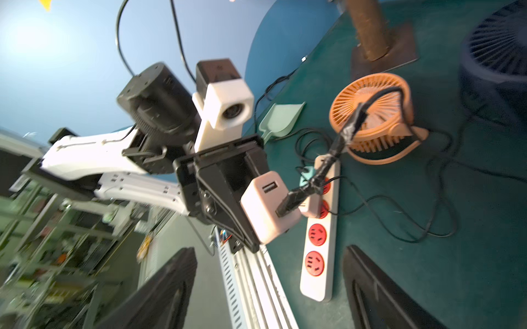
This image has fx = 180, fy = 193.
Prompt: Pulling the orange desk fan to centre it in the picture: is the leading edge its left or right side?
Response: left

Prompt: Seen from the wrist camera, if a straight sideways move brings the gripper against the power strip, which side of the power strip, left or right, stays untouched?
Response: right

